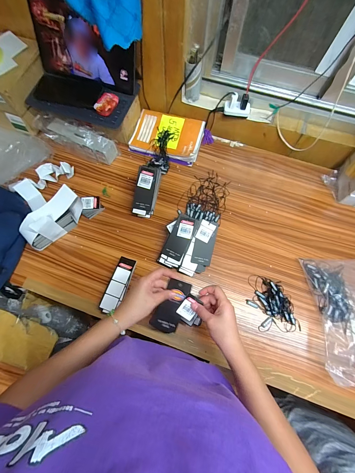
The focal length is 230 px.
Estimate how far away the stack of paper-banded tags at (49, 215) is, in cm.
56.2
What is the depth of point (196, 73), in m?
0.59
